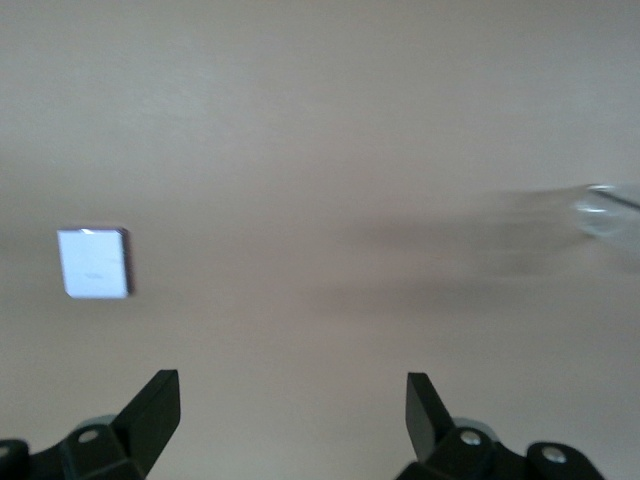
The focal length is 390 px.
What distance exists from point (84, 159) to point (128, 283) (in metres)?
0.158

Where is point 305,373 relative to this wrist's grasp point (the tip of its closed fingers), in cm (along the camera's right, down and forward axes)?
(-1.2, 11.4, 34.5)

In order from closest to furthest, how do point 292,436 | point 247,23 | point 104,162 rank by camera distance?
point 247,23 → point 104,162 → point 292,436

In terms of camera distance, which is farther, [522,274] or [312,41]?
[522,274]

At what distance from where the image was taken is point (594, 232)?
46.1cm

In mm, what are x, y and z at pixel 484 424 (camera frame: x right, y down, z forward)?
(219, 248, 520)

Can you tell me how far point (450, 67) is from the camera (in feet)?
1.394

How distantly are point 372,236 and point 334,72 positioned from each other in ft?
0.629

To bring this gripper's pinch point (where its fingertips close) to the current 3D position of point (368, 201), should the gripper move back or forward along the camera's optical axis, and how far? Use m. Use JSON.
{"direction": "forward", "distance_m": 0.295}

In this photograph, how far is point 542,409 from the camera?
1.685 feet

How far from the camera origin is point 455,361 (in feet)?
1.643

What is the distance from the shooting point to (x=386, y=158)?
44.7 cm

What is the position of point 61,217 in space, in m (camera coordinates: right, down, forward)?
(-0.320, -0.029, 0.470)

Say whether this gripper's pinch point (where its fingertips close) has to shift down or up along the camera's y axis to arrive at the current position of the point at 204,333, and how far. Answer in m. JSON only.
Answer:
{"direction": "down", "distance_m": 0.059}

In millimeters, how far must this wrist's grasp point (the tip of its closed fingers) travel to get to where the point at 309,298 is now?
323

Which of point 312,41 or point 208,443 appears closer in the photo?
point 312,41

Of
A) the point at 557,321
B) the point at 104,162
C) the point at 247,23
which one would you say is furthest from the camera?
the point at 557,321

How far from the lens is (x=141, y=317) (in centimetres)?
49.7

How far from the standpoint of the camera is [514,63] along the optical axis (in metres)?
0.423

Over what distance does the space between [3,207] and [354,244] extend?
1.412 feet

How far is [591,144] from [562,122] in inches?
1.71

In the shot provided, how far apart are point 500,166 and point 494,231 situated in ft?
0.252

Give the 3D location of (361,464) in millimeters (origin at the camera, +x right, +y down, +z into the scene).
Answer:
(55, 312, 538)

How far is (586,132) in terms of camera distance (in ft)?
1.432

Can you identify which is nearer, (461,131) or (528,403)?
(461,131)

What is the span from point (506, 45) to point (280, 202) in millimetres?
305

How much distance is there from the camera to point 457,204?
0.457 metres
